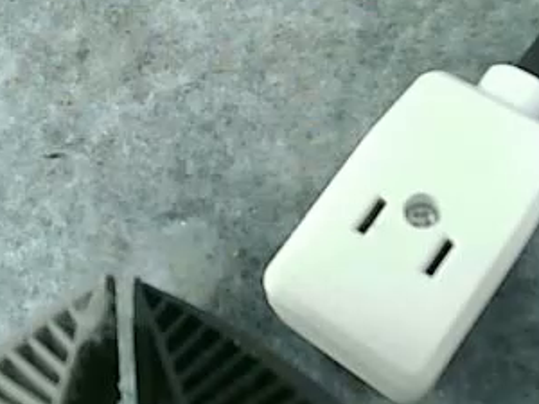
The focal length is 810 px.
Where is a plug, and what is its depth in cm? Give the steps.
Position in the image: (397, 257)
Opposite edges: (330, 354), (527, 73)
Span in pixels = √((527 − 330)² + (354 − 73)²) = 343 px
Real span ≈ 5.6 cm
Distance from the camera = focal length × real span ÷ span in pixels = 810 × 5.6 ÷ 343 = 13.2 cm
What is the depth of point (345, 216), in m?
0.128
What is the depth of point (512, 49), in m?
0.151
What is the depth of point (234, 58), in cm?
16.3
